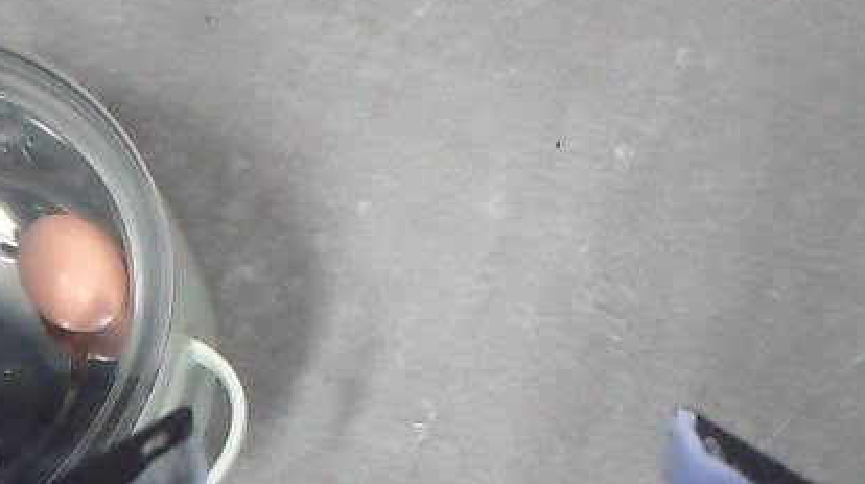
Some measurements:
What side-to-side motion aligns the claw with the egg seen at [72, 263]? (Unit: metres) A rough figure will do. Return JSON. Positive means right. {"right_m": -0.16}
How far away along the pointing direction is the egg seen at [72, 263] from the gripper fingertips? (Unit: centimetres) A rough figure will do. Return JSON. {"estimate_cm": 27}
